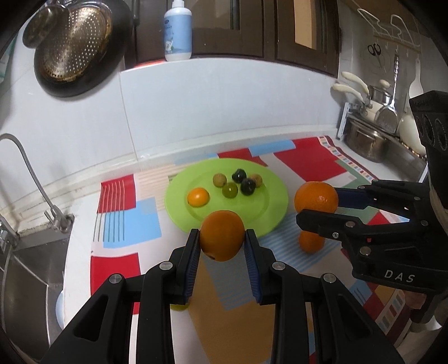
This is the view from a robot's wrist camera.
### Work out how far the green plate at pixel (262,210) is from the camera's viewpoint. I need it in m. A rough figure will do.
approximately 0.29 metres

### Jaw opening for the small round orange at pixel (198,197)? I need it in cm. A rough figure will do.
approximately 4 centimetres

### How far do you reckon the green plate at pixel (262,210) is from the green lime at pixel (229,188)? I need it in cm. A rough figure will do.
approximately 7 centimetres

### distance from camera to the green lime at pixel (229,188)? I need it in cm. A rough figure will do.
approximately 30 centimetres

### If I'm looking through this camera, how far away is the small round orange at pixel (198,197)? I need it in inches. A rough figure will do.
approximately 11 inches

